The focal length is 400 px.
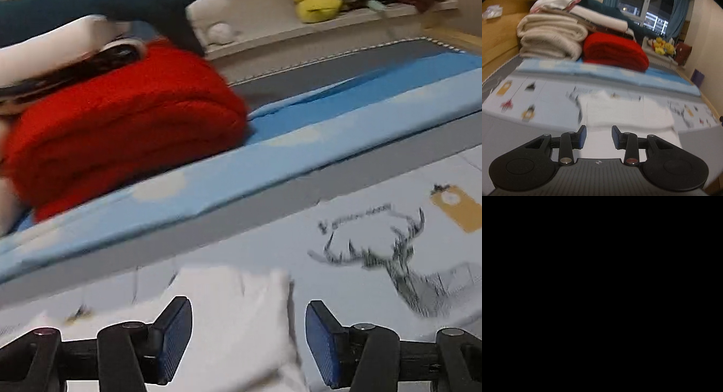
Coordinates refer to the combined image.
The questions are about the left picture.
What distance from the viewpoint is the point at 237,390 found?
40.1 centimetres

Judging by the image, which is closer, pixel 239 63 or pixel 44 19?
pixel 44 19

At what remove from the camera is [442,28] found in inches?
52.11

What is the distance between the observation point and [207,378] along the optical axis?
428mm

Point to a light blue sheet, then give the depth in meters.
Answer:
(306, 134), 0.842 meters

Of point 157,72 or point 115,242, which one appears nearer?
point 115,242

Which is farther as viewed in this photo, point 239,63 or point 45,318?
point 239,63

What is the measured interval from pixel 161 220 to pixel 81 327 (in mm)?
261

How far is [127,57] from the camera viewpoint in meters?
0.897

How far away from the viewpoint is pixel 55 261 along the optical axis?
73.8 cm

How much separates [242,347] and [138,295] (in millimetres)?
213

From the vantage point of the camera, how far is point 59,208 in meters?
0.887

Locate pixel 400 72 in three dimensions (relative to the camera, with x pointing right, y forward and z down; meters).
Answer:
(0.464, 1.063, -0.364)

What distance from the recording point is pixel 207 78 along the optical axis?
0.899 meters

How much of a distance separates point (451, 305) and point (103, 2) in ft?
3.268

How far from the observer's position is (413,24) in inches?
53.02

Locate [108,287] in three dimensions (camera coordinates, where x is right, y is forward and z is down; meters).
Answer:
(-0.220, 0.626, 0.150)

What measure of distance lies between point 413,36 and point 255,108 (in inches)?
30.62
